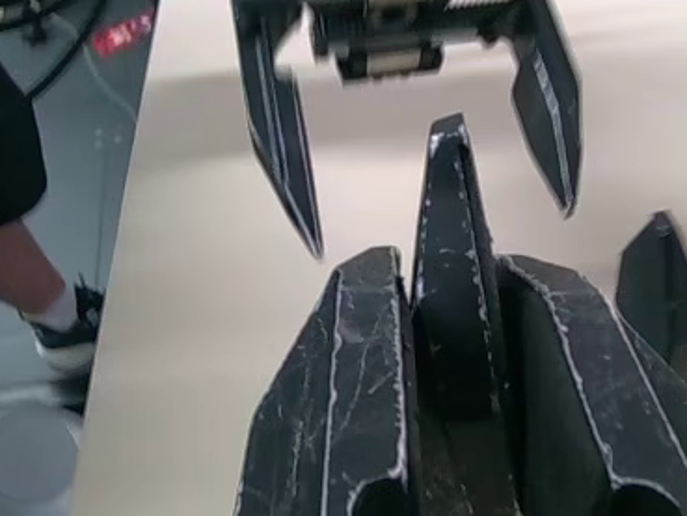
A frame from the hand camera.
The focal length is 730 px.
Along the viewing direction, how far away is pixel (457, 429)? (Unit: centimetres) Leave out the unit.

7.8

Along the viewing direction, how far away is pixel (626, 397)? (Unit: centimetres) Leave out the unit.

6.3

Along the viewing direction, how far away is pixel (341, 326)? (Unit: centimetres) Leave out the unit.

7.3

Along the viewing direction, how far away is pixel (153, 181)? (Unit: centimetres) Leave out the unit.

37.4

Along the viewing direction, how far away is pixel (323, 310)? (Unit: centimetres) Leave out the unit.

7.5

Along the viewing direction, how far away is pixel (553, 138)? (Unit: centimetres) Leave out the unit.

21.2

